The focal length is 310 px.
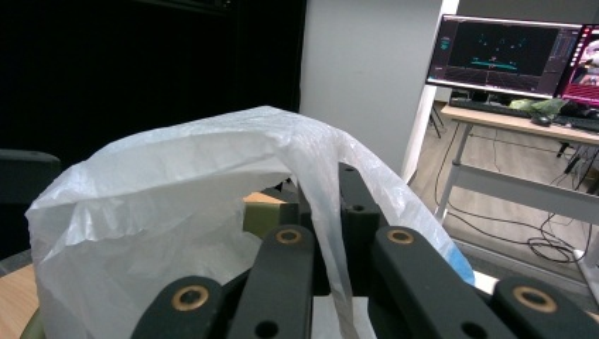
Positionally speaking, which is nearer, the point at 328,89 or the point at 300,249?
the point at 300,249

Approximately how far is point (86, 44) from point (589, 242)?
8.061ft

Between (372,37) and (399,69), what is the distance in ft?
0.756

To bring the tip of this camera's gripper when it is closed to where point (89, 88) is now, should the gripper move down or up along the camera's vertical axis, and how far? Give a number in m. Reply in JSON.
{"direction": "up", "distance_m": 0.292}

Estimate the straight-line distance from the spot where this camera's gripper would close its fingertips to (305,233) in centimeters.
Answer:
4.0

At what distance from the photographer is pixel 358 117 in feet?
6.081

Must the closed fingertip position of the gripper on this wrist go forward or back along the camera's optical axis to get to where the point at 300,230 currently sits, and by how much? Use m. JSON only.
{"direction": "back", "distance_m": 0.037}

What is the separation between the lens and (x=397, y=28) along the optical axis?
5.268 ft

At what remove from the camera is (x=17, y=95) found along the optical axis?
0.917 m

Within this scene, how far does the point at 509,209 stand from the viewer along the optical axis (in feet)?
7.016

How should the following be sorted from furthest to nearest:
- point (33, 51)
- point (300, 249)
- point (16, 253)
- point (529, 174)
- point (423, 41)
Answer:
point (529, 174) > point (423, 41) > point (16, 253) > point (33, 51) > point (300, 249)

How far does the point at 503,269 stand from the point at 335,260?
1.840 m

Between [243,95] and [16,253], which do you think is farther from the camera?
[243,95]

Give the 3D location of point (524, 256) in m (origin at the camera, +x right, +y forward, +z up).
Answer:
(1.220, 1.645, -0.473)

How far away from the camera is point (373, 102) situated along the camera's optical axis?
1.786m

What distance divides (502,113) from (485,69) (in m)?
0.251

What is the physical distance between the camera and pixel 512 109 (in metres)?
1.511

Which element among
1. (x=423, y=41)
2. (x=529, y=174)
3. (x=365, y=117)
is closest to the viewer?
(x=423, y=41)

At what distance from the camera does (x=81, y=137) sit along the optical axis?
111.3 centimetres

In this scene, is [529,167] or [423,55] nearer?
[423,55]

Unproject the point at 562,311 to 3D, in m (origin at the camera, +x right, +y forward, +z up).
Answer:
(0.043, 0.050, -0.023)

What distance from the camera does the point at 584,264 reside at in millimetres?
1587

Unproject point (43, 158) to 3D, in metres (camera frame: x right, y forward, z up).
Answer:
(-0.121, 0.144, 0.005)

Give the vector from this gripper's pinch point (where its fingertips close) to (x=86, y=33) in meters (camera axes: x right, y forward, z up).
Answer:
(-0.705, 0.889, 0.453)

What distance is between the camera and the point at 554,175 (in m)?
2.806

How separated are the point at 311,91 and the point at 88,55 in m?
1.207

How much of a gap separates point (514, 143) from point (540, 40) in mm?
2719
